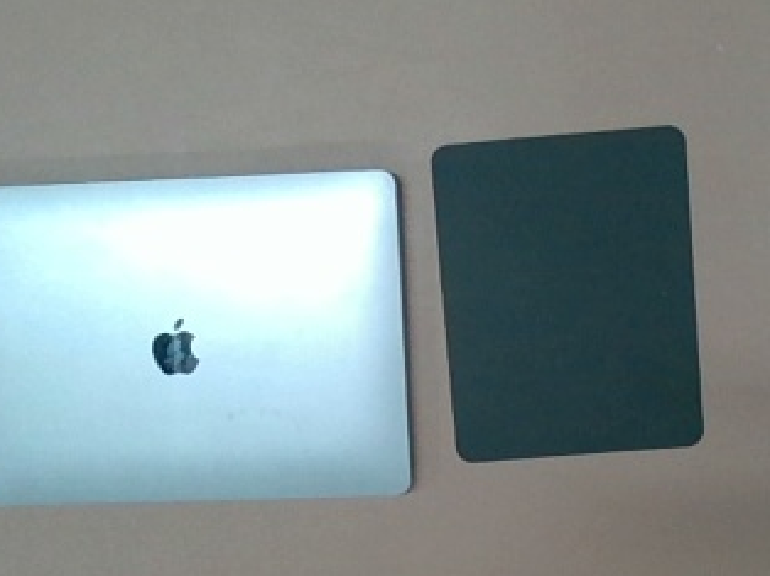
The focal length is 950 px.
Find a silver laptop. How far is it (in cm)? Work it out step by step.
Position in the image: (167, 341)
Endpoints: (165, 181), (180, 497)
Apparent size = √((180 − 165)² + (497 − 181)²) = 316 px
Actual size ≈ 20.9 cm
Depth = focal length × actual size / apparent size = 950 × 20.9 / 316 = 62.8 cm
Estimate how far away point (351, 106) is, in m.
0.612
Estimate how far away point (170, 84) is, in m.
0.613
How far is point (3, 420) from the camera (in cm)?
63.5
